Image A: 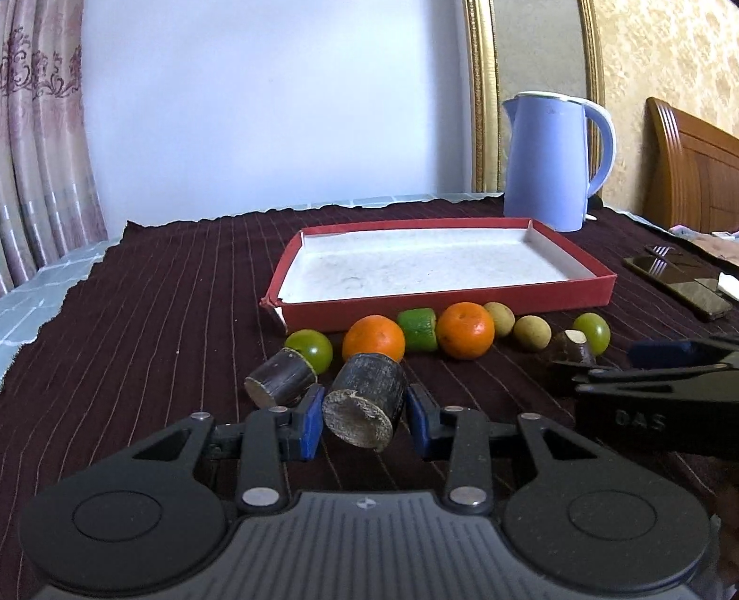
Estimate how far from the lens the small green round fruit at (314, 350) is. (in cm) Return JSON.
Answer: {"value_cm": 22.9}
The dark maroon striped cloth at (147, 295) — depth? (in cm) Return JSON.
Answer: {"value_cm": 36.9}
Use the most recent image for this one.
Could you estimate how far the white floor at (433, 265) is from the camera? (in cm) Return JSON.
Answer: {"value_cm": 39.1}
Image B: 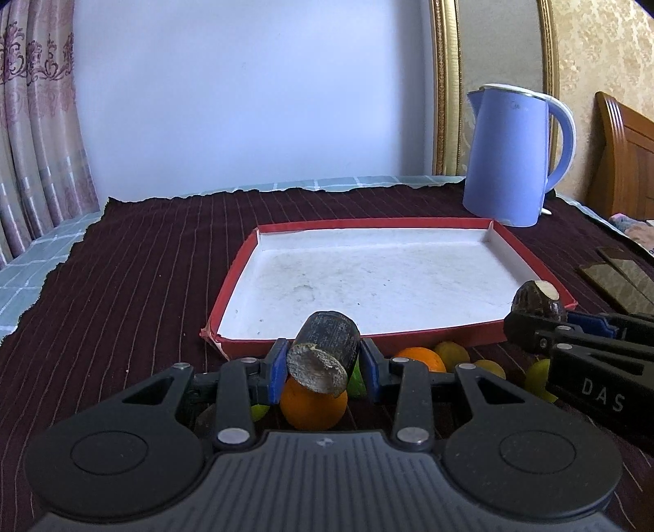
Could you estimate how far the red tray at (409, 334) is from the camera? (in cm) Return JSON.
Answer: {"value_cm": 20.5}
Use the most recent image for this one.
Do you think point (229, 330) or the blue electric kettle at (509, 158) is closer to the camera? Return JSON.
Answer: {"value": "point (229, 330)"}
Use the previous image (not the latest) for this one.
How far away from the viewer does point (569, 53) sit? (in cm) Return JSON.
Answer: {"value_cm": 67.2}
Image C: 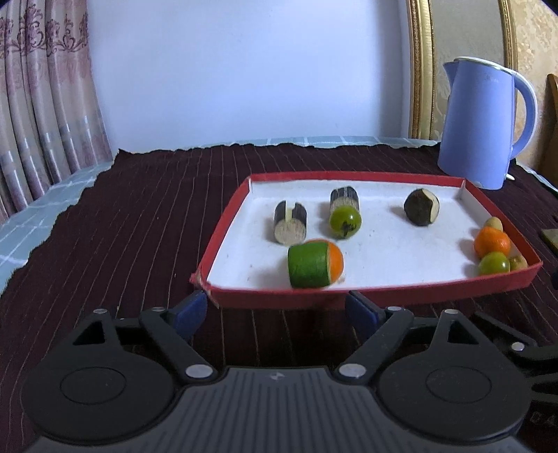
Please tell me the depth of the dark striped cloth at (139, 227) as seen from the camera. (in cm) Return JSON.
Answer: {"value_cm": 31.7}
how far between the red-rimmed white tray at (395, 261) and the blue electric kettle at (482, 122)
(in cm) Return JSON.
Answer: {"value_cm": 32.6}
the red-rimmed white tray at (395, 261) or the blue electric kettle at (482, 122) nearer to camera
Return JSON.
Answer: {"value": "red-rimmed white tray"}
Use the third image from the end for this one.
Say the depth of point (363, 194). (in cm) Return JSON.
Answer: {"value_cm": 97.3}
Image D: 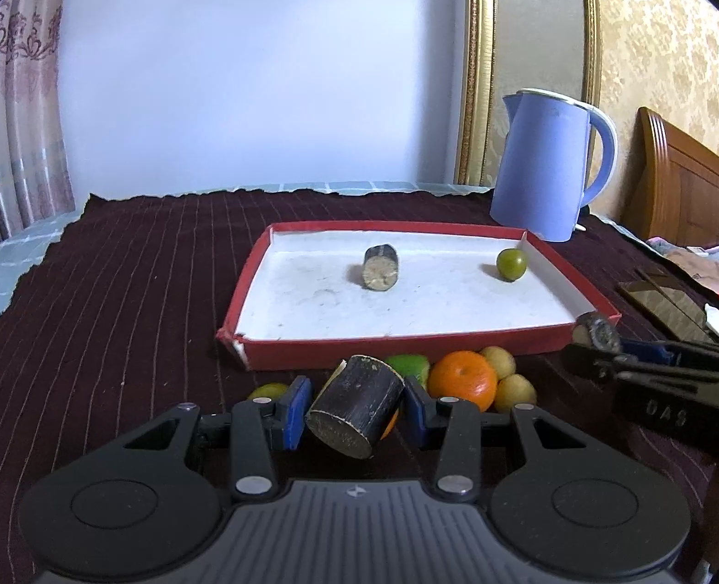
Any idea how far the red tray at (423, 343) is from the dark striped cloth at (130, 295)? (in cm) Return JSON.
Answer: {"value_cm": 28.4}
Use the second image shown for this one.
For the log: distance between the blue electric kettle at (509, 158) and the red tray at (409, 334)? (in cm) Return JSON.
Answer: {"value_cm": 37.6}
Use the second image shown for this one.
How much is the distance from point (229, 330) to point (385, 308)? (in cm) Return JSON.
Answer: {"value_cm": 14.1}
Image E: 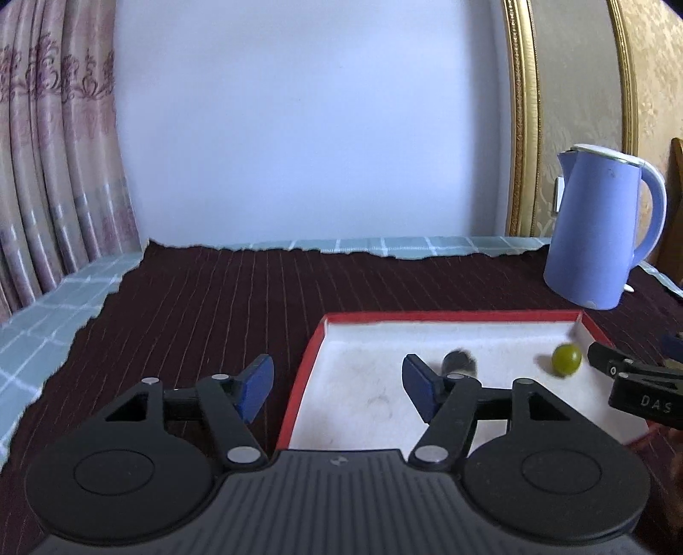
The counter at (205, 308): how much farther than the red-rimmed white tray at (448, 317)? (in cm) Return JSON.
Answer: {"value_cm": 10.0}
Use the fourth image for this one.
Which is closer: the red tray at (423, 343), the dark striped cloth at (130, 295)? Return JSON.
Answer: {"value": "red tray"}
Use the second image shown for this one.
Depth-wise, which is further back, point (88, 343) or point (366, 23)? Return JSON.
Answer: {"value": "point (366, 23)"}
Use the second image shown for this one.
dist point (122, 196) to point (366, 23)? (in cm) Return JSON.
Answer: {"value_cm": 100.7}
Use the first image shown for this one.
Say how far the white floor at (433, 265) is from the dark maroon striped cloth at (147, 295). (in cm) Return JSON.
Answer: {"value_cm": 34.3}
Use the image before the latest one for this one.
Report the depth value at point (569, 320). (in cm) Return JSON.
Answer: {"value_cm": 29.1}
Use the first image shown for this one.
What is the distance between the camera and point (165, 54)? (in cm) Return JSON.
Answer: {"value_cm": 73.3}
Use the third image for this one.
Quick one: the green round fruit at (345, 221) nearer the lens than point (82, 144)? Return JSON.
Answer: {"value": true}
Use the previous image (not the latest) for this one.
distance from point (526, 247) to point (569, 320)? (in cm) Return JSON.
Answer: {"value_cm": 13.1}
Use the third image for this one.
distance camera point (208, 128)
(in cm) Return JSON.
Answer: {"value_cm": 88.1}
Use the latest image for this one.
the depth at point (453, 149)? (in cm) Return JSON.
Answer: {"value_cm": 74.1}
